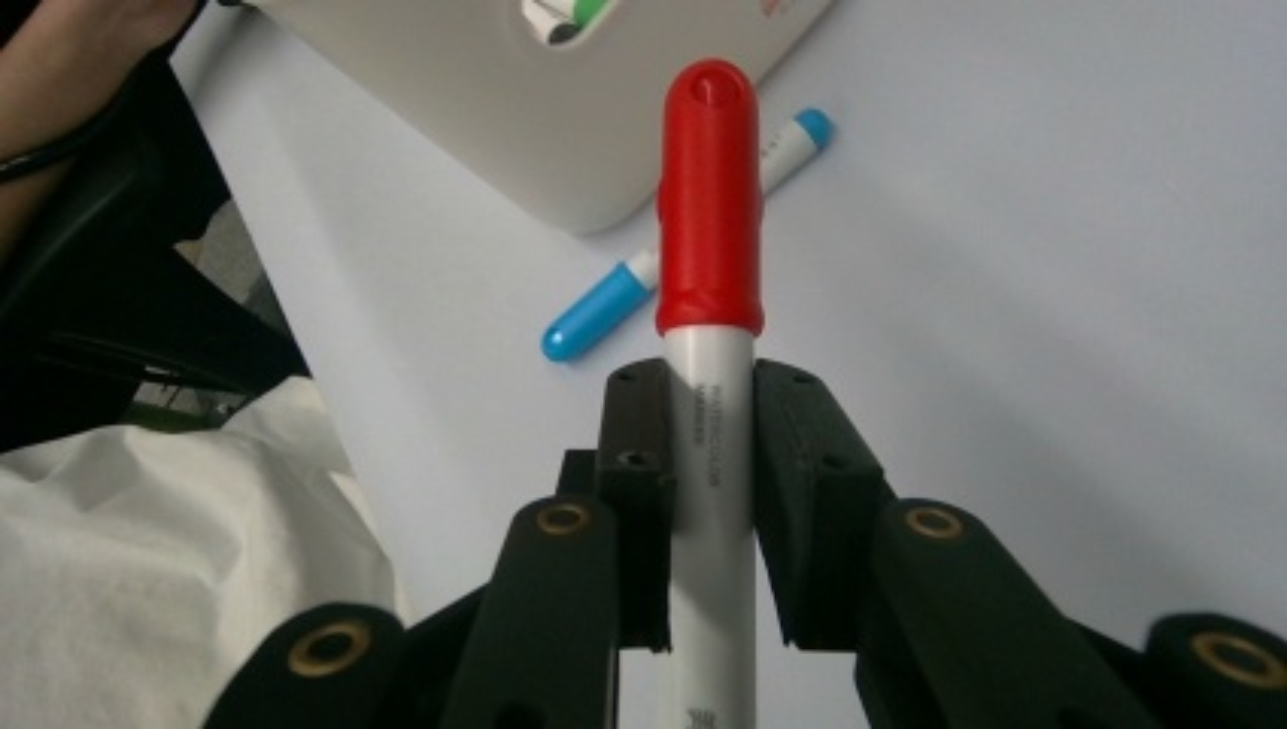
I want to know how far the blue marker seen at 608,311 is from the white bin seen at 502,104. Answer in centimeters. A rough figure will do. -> approx 8 cm
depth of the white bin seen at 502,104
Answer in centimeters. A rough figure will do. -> Depth: 20 cm.
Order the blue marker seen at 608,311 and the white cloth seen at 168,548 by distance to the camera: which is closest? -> The blue marker is the nearer one.
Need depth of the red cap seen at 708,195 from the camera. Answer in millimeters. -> I'd estimate 104 mm.
